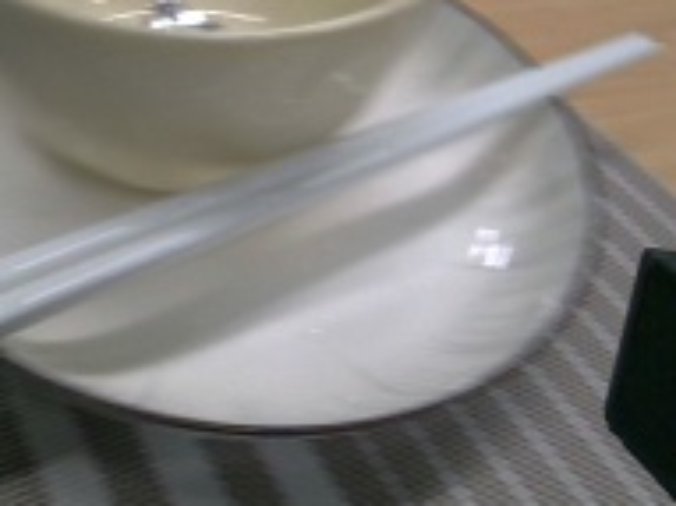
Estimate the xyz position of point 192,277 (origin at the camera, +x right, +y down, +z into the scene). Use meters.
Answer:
(-0.036, 0.006, 0.188)

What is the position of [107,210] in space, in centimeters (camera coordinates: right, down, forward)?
(-6.0, -1.1, 19.3)

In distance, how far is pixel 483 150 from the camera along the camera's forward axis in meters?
0.23

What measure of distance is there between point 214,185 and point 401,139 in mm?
50

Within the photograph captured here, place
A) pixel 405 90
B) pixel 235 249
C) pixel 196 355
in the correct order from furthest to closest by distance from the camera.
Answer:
pixel 405 90, pixel 235 249, pixel 196 355

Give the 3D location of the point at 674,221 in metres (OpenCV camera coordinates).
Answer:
(0.098, -0.009, 0.254)

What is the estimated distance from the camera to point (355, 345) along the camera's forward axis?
0.606ft

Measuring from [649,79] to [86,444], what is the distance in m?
0.24

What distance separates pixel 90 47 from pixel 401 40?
67 millimetres

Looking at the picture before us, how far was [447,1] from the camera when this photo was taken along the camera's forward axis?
0.25 meters

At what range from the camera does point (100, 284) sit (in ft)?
0.49

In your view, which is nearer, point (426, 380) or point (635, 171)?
point (426, 380)

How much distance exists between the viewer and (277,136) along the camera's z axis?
0.552 ft

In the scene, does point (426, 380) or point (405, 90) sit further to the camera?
point (405, 90)

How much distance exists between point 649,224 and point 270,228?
117 millimetres

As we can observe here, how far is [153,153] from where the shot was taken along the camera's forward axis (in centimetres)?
16.6

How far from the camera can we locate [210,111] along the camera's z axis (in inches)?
6.05

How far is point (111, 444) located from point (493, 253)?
0.354 ft

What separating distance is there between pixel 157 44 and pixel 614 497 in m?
0.14

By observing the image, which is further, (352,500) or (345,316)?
(345,316)

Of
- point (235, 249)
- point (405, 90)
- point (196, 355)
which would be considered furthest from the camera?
point (405, 90)

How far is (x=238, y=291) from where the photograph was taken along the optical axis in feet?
0.62

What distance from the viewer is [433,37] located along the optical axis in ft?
0.81
